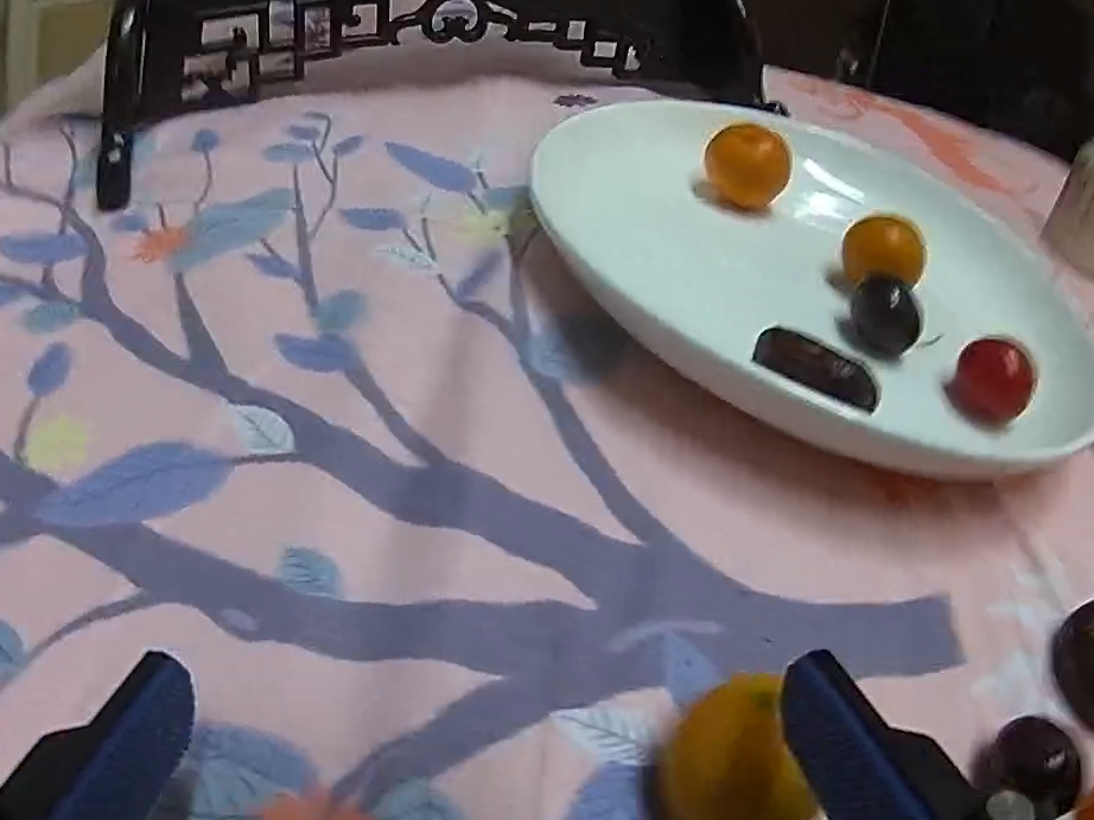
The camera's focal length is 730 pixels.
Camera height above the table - 5.9 inches
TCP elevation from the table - 1.2 inches
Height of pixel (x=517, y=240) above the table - 0.0 inches
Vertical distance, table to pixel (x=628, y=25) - 1.7 inches
